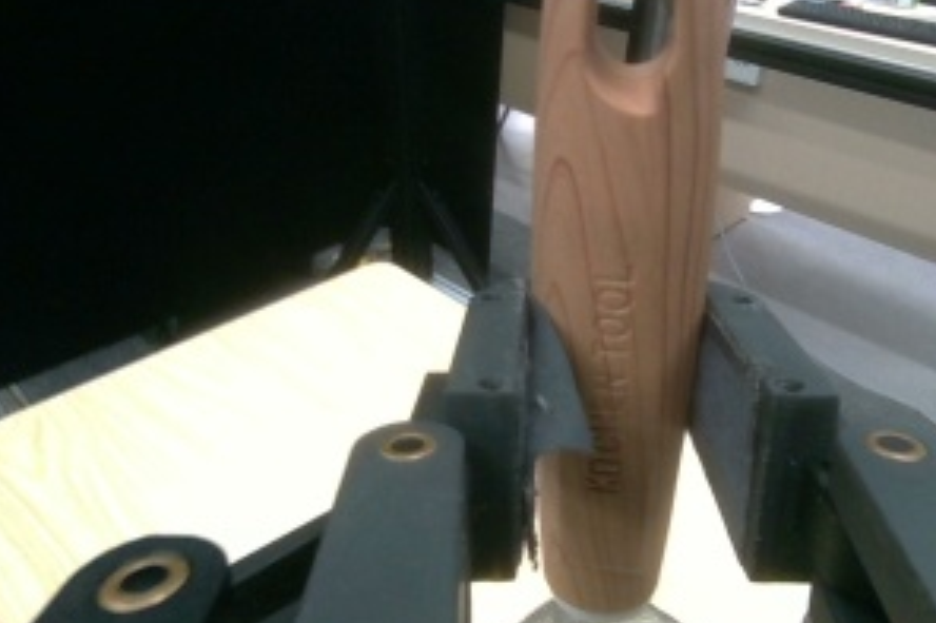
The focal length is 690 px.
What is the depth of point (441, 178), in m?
1.55
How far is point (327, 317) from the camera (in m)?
0.63
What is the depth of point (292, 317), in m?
0.63
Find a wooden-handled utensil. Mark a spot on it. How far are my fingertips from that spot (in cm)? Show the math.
Where the fingertips would meet: pixel (600, 327), depth ≈ 11.2 cm
Wooden-handled utensil: pixel (627, 305), depth ≈ 9.1 cm
Ahead = object depth − fingertip depth = 9.1 − 11.2 = -2.1 cm
Right of the fingertips ≈ 0.2 cm
Down from the fingertips ≈ -0.4 cm
Total distance = √(ahead² + right² + down²) = √((-2.1)² + 0.2² + (-0.4)²) = 2.1 cm
